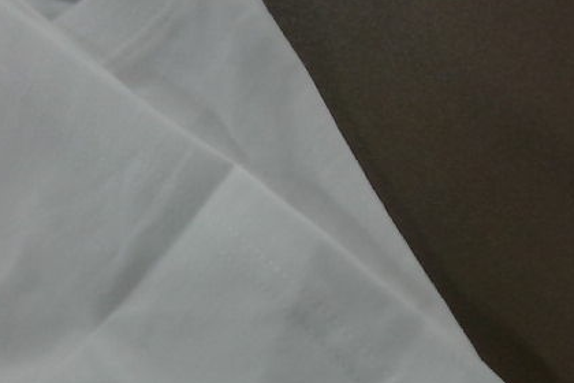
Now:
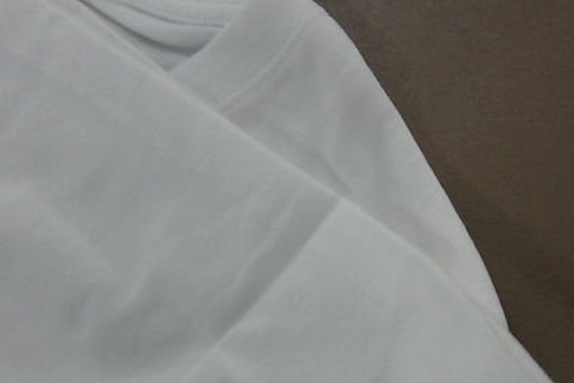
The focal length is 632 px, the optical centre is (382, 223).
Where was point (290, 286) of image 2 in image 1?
[177, 266]
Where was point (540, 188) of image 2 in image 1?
[463, 153]
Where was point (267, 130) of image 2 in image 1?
[157, 86]
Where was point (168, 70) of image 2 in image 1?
[51, 19]
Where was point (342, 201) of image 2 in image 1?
[236, 169]
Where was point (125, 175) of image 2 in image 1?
[0, 138]
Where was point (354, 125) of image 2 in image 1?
[255, 80]
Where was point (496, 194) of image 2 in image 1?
[413, 161]
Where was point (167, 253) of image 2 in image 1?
[44, 227]
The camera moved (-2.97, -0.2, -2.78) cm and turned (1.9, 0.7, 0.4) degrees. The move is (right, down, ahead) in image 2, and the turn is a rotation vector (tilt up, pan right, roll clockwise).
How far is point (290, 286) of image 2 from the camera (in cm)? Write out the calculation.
Match in image 1: (177, 266)
Lens distortion: small
Corrected for the turn = (177, 266) rotated by (-1.9, -0.7, -0.4) degrees = (168, 289)
Disparity in x = 168 - 290 = -122 px
Pixels from centre = 168 - 382 = -214 px
Depth = (focal length * move right - pixels from centre * move ahead) / disparity = (632 * (-2.97) - (-214) * (-2.78)) / (-122) = (-1877.04 - 594.92) / (-122) = -2471.96 / (-122) = 20.3 cm
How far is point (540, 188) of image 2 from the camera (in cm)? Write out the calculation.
Match in image 1: (463, 153)
Lens distortion: small
Corrected for the turn = (463, 153) rotated by (-1.9, -0.7, -0.4) degrees = (455, 174)
Disparity in x = 455 - 540 = -85 px
Pixels from centre = 455 - 382 = 73 px
Depth = (focal length * move right - pixels from centre * move ahead) / disparity = (632 * (-2.97) - 73 * (-2.78)) / (-85) = (-1877.04 - (-202.94)) / (-85) = -1674.1 / (-85) = 19.7 cm
